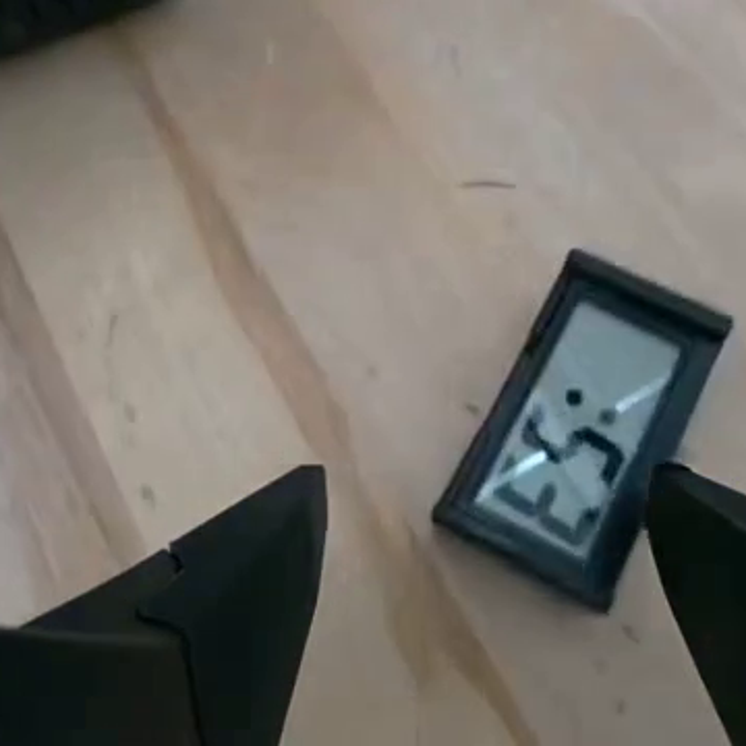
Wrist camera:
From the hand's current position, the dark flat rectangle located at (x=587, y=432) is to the right.
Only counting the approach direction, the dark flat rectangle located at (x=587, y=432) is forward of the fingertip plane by 0.018 metres.
